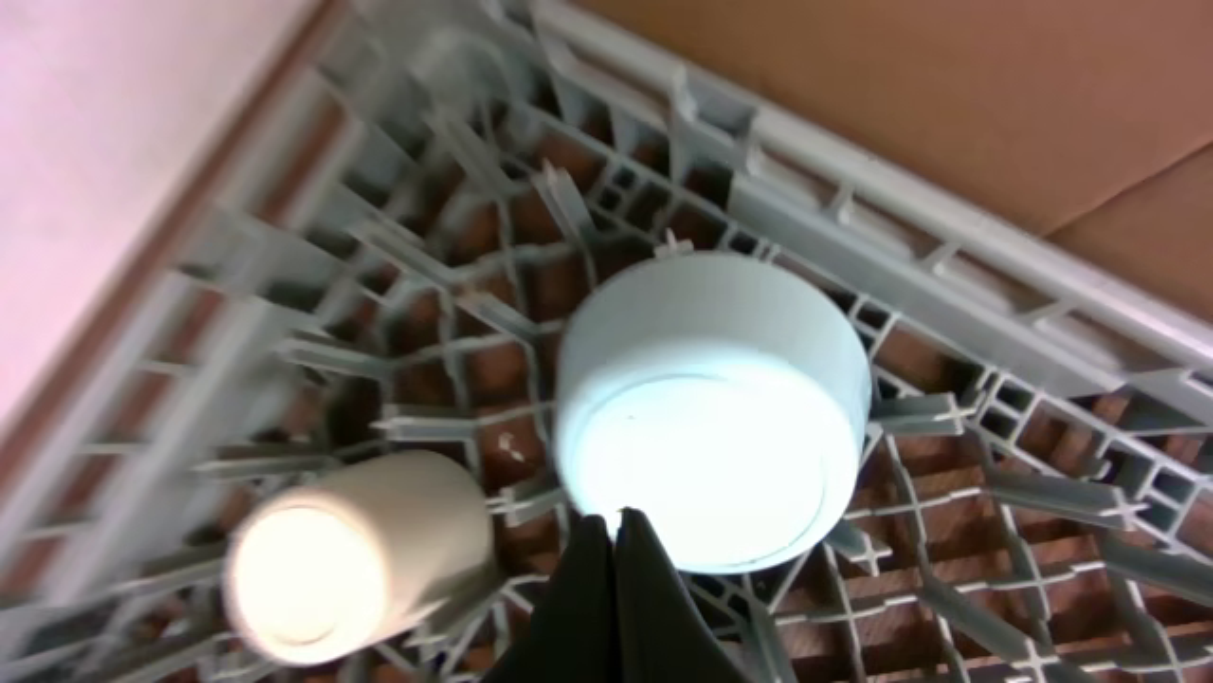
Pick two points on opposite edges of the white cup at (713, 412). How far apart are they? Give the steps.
Real span ≈ 10.9 cm
Edges: (708, 572), (718, 253)
Span in pixels = √((718 − 708)² + (572 − 253)²) = 319 px
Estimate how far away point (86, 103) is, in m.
0.297
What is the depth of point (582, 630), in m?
0.060
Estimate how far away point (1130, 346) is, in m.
0.206
